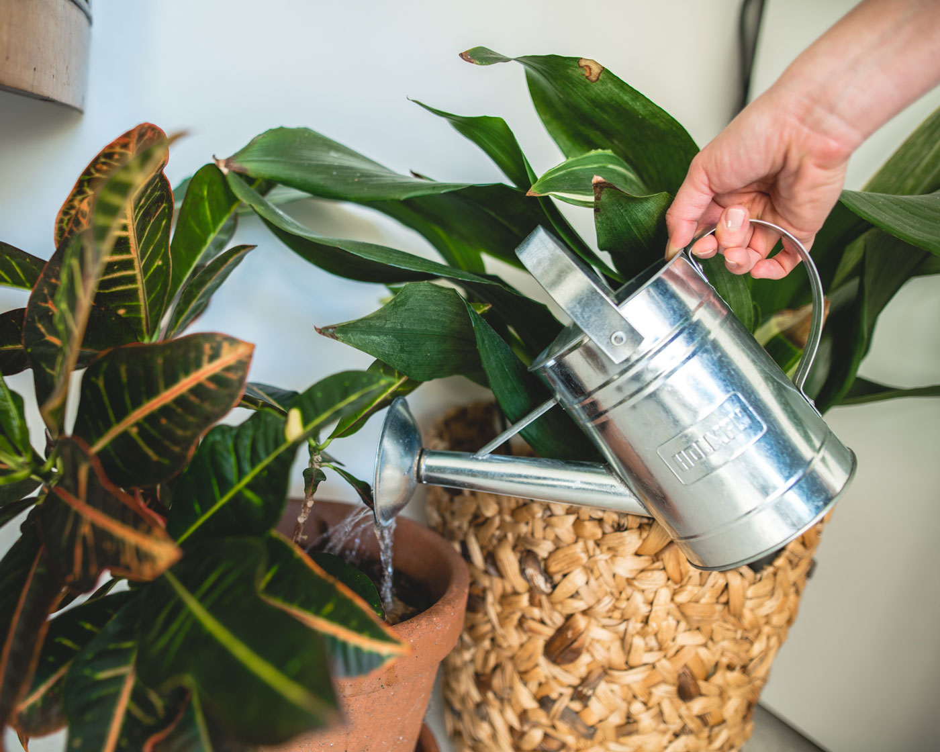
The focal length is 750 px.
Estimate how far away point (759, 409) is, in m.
0.399
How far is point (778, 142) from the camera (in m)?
0.406
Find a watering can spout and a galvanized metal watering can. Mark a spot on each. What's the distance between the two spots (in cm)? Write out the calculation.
Watering can spout: at (485, 474), depth ~ 47.1 cm
Galvanized metal watering can: at (656, 415), depth ~ 39.7 cm
Offset across the image ~ 9.8 cm
Depth offset = 47.1 - 39.7 = 7.4 cm
Total distance = sqrt(offset across the image**2 + depth offset**2) = sqrt(9.8**2 + 7.4**2) = 12.3 cm
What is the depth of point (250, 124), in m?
0.583
